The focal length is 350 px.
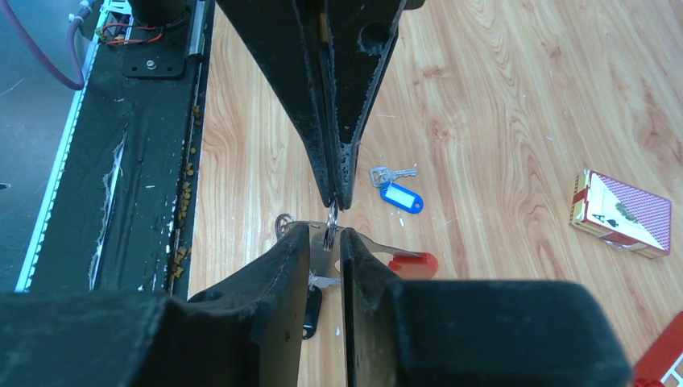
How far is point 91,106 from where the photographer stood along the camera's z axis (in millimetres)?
386

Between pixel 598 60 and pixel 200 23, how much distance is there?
0.539m

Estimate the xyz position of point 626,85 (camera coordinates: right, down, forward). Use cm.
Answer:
(38.6, -14.2, 45.8)

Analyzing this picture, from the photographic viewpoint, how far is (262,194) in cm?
36.3

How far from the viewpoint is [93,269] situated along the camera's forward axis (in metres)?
0.318

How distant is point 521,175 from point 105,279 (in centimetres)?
44.4

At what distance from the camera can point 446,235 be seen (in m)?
0.359

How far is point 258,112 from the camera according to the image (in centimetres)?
40.2

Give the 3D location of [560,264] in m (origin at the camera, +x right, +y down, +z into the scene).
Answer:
(0.230, 0.075, 0.355)

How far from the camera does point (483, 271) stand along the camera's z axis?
34.7 cm

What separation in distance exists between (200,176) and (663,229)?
487 mm

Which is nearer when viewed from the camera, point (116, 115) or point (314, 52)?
point (314, 52)

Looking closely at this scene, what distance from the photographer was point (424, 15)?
0.484 meters

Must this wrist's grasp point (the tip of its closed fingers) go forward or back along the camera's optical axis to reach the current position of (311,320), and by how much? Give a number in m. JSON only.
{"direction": "forward", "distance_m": 0.162}

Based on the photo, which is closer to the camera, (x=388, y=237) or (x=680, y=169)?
(x=388, y=237)

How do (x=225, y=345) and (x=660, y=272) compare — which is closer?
(x=225, y=345)

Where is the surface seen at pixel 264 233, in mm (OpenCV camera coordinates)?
(-74, 42, 347)

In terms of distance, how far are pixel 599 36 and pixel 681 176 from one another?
22.4 cm

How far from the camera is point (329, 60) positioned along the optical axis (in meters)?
0.094

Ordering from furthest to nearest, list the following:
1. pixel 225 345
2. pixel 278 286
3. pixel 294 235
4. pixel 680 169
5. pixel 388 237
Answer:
pixel 680 169 → pixel 388 237 → pixel 294 235 → pixel 278 286 → pixel 225 345

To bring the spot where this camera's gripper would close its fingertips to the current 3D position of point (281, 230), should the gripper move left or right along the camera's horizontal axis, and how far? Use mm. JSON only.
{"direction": "left", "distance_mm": 51}

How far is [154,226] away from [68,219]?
8.2 centimetres

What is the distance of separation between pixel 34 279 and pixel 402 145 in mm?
385

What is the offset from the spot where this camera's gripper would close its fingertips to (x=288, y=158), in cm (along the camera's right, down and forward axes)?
(-4.8, -5.4, 23.2)

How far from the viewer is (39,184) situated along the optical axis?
34.7 cm

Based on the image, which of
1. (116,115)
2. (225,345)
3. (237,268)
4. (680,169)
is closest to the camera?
(225,345)

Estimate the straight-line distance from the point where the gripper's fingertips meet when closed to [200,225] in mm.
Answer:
238
